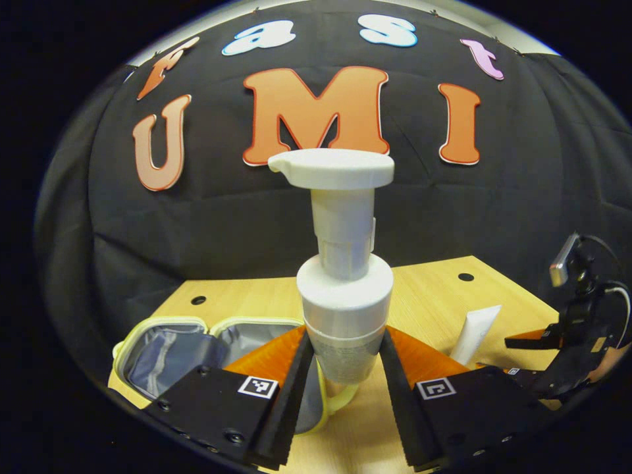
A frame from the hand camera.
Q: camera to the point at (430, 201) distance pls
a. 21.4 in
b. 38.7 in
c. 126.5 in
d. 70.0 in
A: a
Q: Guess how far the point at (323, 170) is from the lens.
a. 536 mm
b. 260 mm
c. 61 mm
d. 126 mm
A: c
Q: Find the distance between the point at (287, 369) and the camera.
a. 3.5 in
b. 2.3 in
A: a
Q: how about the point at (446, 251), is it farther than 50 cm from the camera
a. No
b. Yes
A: b
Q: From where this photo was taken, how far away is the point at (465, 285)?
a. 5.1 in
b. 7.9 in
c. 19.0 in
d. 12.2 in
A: c
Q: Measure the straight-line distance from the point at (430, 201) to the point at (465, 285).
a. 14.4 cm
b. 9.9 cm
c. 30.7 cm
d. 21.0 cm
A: c
